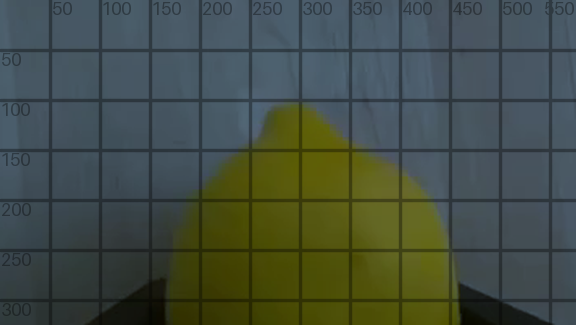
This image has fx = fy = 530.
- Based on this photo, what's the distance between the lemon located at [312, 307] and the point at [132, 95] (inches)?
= 2.6
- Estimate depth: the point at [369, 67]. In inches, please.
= 5.0
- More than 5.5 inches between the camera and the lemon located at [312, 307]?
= no
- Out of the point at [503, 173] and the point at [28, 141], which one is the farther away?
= point at [503, 173]
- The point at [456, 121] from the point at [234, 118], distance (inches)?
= 2.1
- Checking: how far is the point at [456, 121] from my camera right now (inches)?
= 5.1
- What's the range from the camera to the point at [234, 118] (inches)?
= 4.7
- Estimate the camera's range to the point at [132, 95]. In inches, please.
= 4.5
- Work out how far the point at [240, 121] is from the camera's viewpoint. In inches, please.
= 4.7
